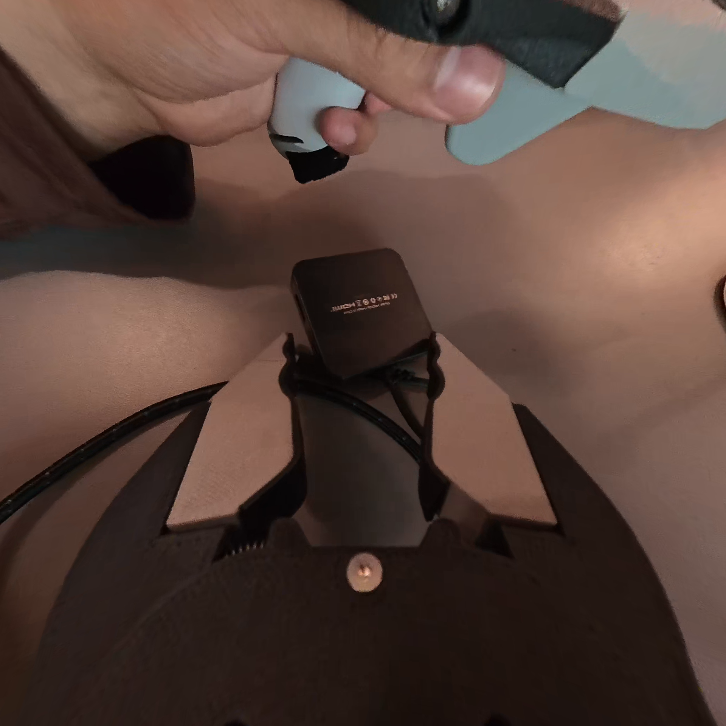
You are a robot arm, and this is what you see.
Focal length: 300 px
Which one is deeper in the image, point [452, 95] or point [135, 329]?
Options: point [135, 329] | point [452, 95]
point [135, 329]
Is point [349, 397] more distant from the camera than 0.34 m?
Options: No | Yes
No
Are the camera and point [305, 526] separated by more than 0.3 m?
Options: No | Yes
No
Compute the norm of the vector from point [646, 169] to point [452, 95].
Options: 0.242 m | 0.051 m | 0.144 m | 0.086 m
0.242 m
